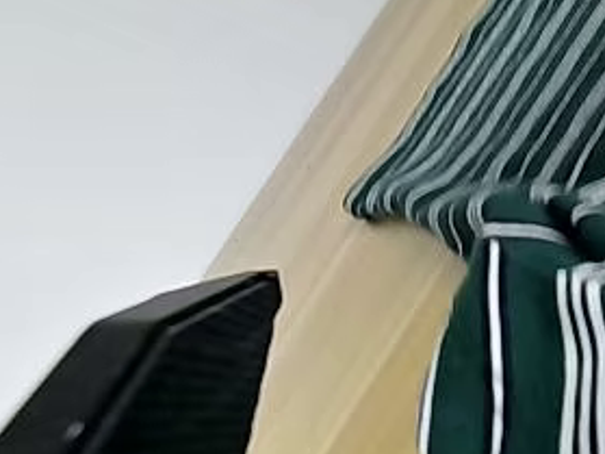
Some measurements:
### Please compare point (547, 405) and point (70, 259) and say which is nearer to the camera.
Point (547, 405) is nearer.

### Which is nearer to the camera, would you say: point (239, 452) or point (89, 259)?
Point (239, 452) is nearer.

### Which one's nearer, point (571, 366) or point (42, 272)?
Closer: point (571, 366)

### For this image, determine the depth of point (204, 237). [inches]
About 26.0 inches.

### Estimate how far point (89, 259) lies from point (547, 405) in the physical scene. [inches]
That's roughly 22.5 inches.

